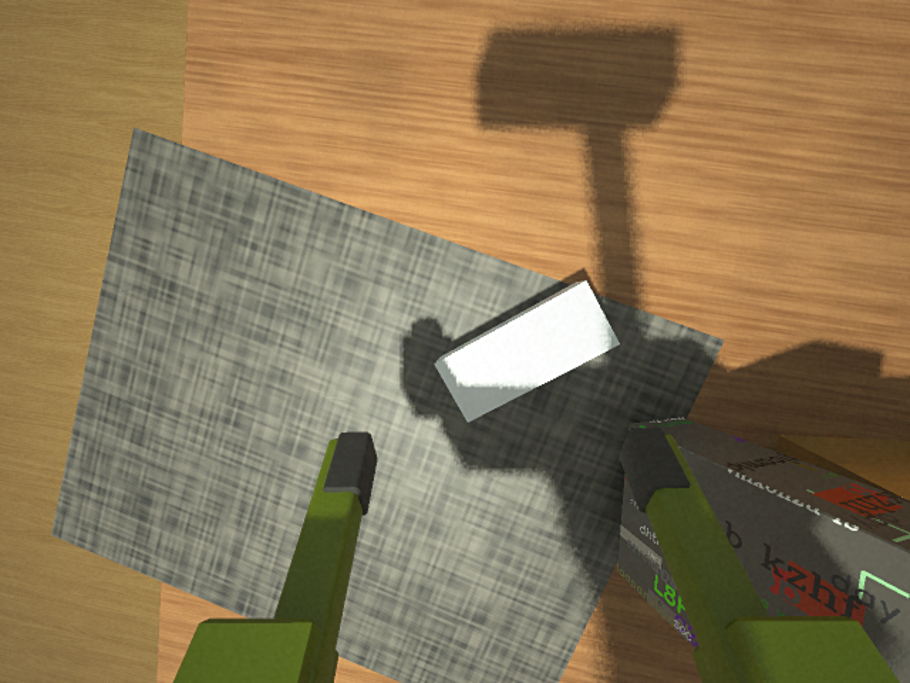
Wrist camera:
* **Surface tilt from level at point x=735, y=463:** 90°
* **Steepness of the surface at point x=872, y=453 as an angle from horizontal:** 90°
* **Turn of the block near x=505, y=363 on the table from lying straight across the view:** 30°
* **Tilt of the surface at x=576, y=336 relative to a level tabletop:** 0°
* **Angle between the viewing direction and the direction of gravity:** 9°
